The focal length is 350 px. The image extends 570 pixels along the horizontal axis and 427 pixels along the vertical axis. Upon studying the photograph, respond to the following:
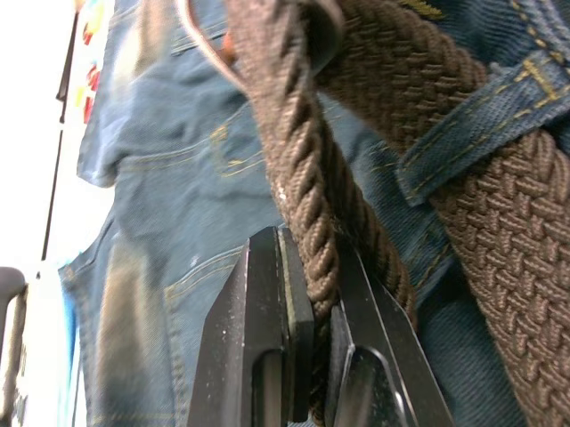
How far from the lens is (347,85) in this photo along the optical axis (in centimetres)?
10.0

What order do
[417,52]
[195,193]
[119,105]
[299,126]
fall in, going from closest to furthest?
[299,126] < [417,52] < [195,193] < [119,105]

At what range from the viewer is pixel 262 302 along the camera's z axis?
0.201ft

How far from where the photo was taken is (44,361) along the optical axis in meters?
0.389

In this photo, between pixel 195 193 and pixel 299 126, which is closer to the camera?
pixel 299 126

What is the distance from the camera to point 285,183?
66mm

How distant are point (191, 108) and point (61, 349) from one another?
33.7cm

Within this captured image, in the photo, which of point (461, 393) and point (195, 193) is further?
point (195, 193)

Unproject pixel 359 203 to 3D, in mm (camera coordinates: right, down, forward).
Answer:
(18, -2, 80)

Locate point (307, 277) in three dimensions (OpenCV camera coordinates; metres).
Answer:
(0.005, 0.012, 0.065)

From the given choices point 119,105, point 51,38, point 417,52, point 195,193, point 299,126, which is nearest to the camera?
point 299,126

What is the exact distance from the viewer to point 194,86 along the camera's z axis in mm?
239

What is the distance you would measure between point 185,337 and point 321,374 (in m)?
0.170

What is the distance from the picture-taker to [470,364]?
0.103m

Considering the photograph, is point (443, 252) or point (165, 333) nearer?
point (443, 252)

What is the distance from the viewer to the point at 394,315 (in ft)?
0.201

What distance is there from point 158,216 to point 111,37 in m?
0.285

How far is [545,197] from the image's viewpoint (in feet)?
0.259

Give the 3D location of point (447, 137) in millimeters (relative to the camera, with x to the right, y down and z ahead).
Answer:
(45, -20, 92)

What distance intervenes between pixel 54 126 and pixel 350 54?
619 mm

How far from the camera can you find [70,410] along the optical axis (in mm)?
373

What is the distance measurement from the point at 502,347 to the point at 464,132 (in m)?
0.056

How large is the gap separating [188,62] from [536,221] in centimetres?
24.1
